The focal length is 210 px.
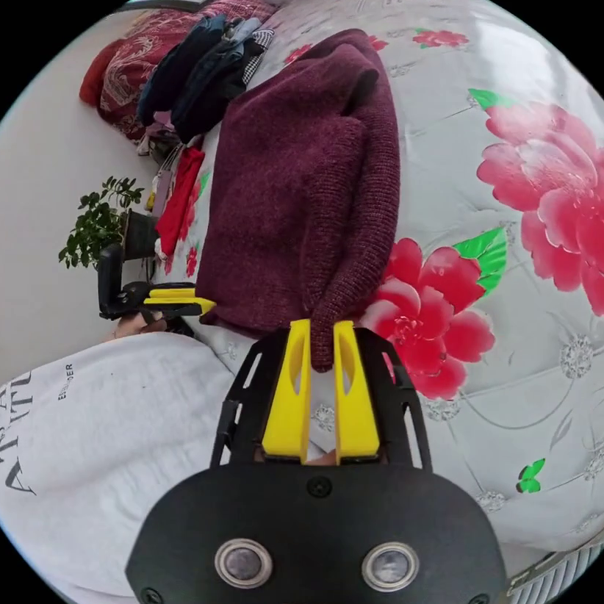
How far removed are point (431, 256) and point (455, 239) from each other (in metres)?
0.025

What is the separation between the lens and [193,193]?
531mm

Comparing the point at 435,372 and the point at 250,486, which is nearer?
the point at 250,486

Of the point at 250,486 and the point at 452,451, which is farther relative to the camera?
the point at 452,451

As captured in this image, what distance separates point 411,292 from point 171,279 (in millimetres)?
737

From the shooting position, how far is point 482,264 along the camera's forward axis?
0.122 m

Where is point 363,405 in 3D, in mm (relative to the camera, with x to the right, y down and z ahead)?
(23, 37, 67)

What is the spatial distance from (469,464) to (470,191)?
23.5 cm

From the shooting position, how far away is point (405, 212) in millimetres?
161

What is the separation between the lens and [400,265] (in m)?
0.167

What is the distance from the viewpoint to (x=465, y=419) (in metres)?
0.120

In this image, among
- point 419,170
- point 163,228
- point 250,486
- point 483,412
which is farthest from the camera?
point 163,228

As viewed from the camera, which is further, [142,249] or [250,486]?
[142,249]

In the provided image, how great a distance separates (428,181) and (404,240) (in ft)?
0.194

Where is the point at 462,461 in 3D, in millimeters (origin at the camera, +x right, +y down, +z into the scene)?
(144, 137, 113)

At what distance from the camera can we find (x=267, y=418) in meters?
0.065

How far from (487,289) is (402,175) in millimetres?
124

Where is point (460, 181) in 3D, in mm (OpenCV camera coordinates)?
(129, -105, 126)

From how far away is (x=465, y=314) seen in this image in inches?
5.16

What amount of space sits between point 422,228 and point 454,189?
0.047m

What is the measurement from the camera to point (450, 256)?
139 millimetres

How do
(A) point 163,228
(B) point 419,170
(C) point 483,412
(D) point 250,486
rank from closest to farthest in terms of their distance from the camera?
(D) point 250,486, (C) point 483,412, (B) point 419,170, (A) point 163,228

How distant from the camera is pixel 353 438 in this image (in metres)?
0.057
